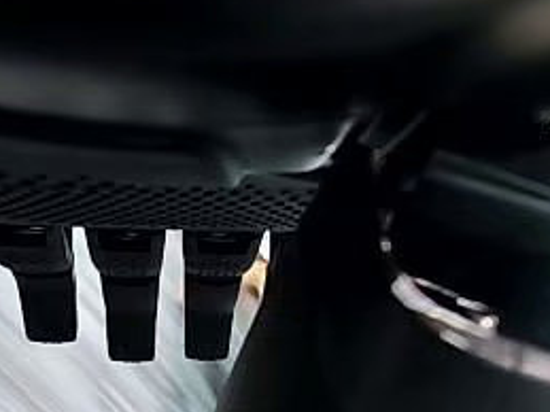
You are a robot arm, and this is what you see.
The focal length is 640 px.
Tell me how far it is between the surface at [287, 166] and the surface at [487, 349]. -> about 2.8 centimeters
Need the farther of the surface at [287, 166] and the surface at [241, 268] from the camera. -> the surface at [241, 268]
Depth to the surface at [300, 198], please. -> about 9.6 centimeters
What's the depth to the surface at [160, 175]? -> about 7.2 centimeters
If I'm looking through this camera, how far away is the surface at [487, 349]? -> about 6.3 centimeters
